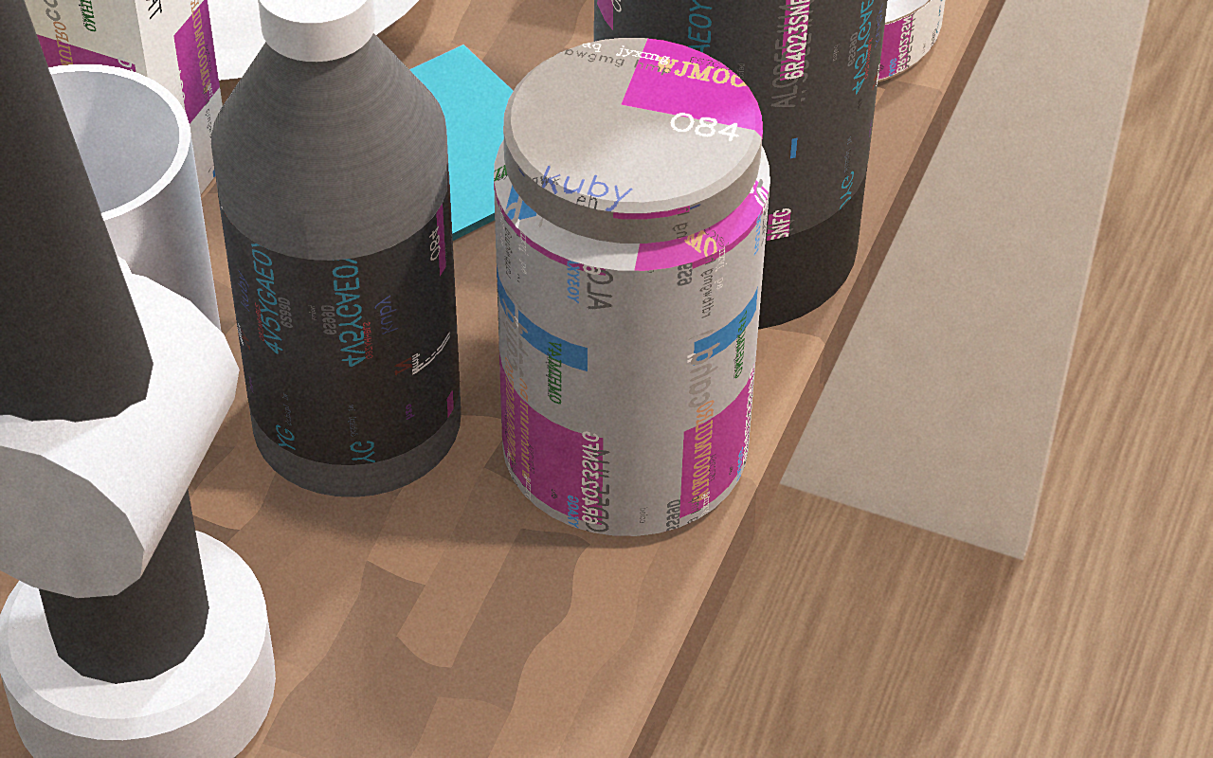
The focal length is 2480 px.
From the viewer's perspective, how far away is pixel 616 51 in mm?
676

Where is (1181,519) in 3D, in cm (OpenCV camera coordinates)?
(41.8, 10.2, 180.7)

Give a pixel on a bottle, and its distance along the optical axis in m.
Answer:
(339, 252), 0.670 m

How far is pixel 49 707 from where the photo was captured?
654mm

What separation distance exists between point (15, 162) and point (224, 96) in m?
0.340

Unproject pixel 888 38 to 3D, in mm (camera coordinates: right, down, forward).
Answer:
(97, -117, 856)

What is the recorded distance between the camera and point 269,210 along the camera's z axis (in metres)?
0.662

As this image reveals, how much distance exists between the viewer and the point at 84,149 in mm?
748

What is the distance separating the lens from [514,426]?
28.50 inches

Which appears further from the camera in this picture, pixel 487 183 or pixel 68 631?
pixel 487 183

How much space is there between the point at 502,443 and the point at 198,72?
0.541ft

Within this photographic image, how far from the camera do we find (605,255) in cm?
64.8

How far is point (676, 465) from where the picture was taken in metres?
0.710

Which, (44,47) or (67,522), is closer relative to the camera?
(67,522)

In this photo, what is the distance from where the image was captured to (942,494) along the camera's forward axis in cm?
176.4

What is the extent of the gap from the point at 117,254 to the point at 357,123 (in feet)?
0.291

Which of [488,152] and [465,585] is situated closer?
[465,585]

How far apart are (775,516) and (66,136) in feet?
4.234
